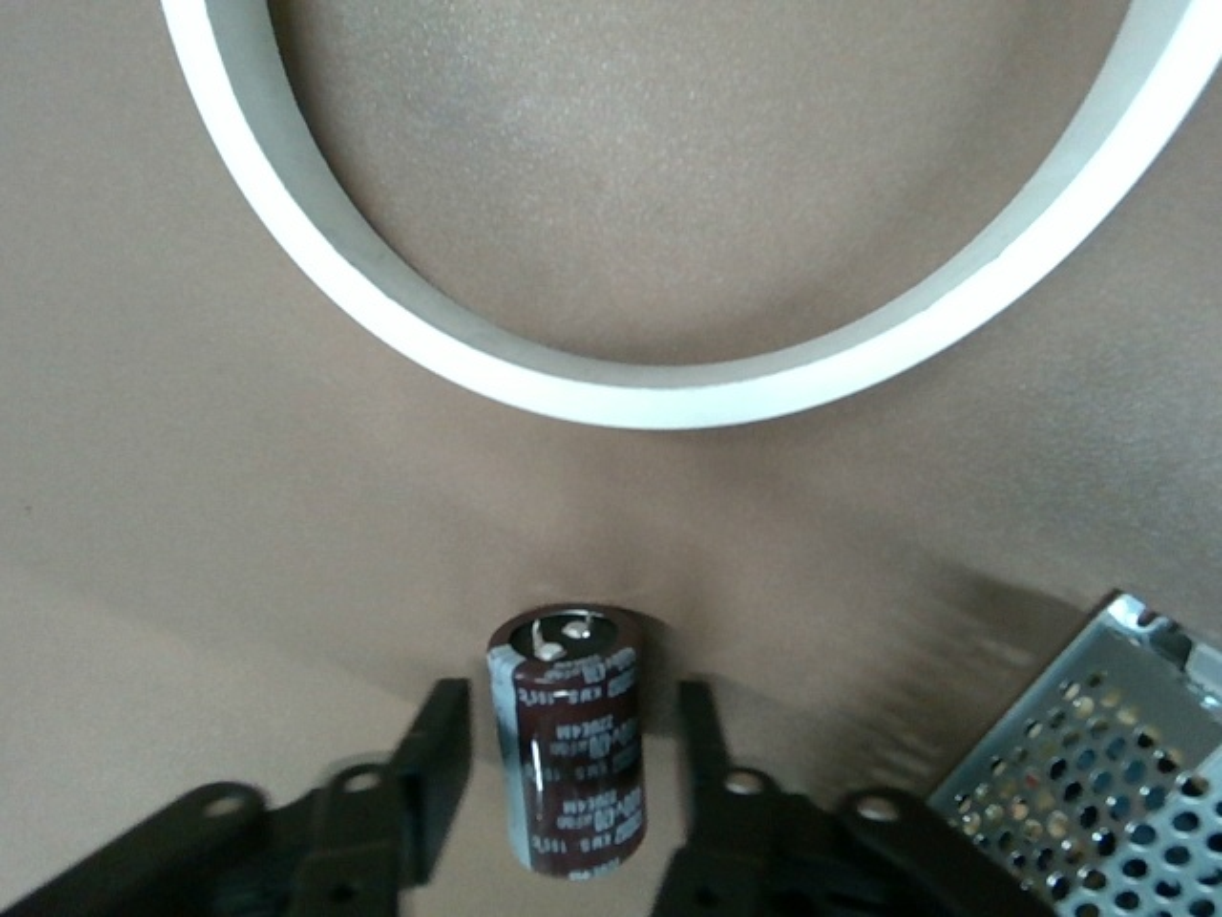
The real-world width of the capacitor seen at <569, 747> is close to 0.03 m.
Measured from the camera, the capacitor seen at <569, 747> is 0.14 m away.
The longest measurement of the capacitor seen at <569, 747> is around 0.05 m.
